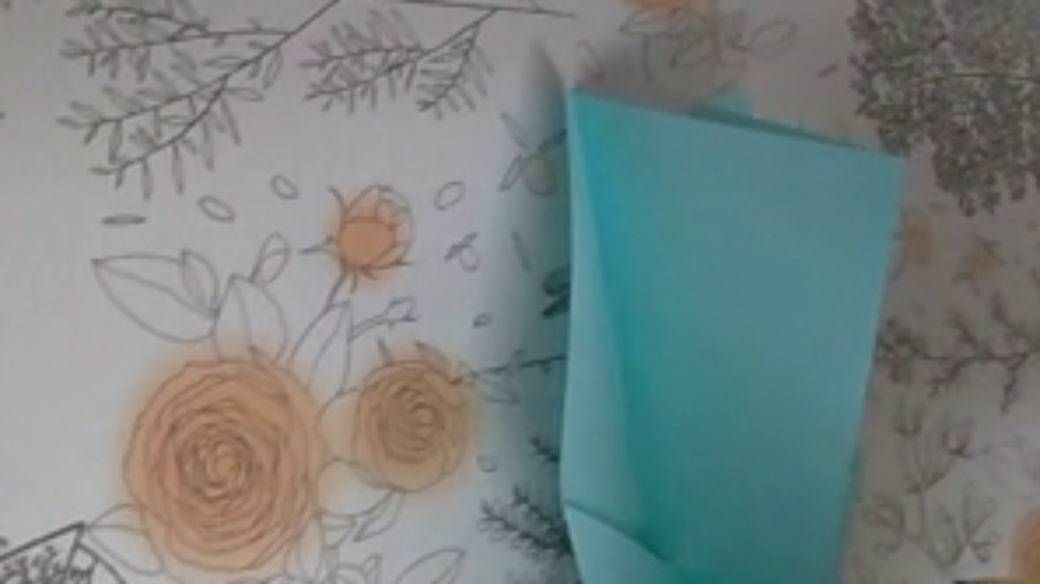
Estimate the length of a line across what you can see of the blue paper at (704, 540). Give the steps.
Actual span ≈ 5.7 cm
Edge pixels: (571, 539), (840, 543)
Span in pixels = sqrt((840 - 571)^2 + (543 - 539)^2) = 269 px
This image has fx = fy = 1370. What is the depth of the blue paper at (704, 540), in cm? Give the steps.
Distance = focal length * actual span / span in pixels = 1370 * 5.7 / 269 = 29.0 cm
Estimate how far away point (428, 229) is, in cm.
28.9
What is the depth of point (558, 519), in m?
0.292
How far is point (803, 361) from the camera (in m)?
0.286
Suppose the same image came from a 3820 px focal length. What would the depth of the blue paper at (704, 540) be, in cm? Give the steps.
Distance = focal length * actual span / span in pixels = 3820 * 5.7 / 269 = 80.9 cm
